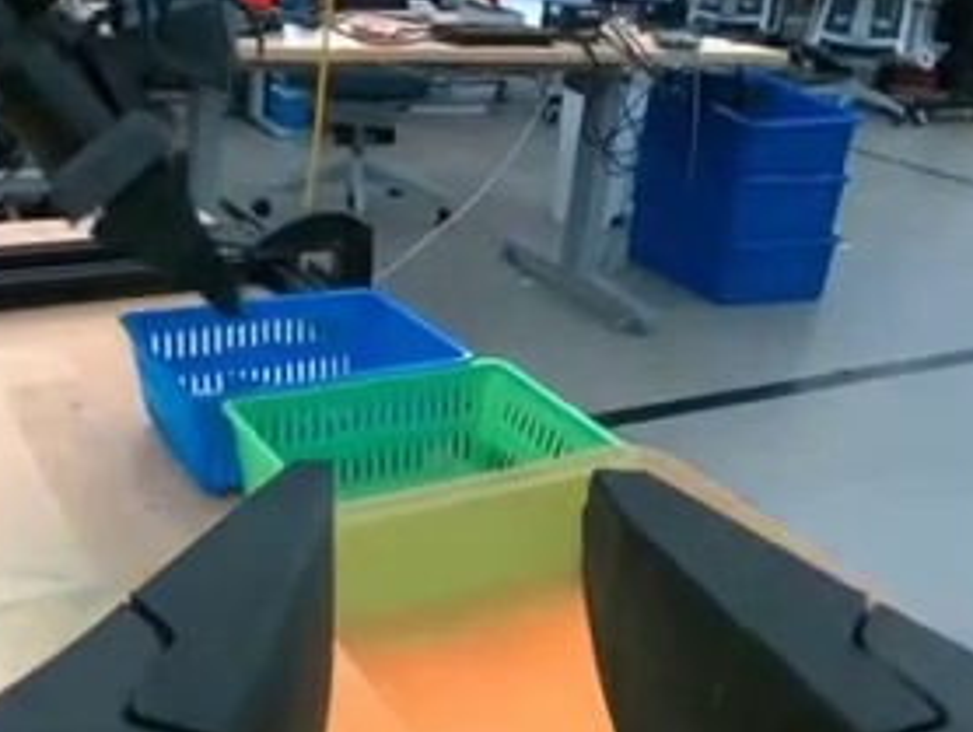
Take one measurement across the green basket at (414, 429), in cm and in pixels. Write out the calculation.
True size ~ 15.6 cm
Edge pixels: (239, 457), (571, 406)
Size in pixels = sqrt((571 - 239)**2 + (457 - 406)**2) = 336 px
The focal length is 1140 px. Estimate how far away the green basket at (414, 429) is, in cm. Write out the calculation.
Depth = focal length * true size / size in pixels = 1140 * 15.6 / 336 = 52.9 cm
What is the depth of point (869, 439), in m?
2.556
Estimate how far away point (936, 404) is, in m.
2.762
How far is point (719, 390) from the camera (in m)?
2.751
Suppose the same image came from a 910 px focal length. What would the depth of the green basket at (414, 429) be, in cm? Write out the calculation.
Depth = focal length * true size / size in pixels = 910 * 15.6 / 336 = 42.2 cm
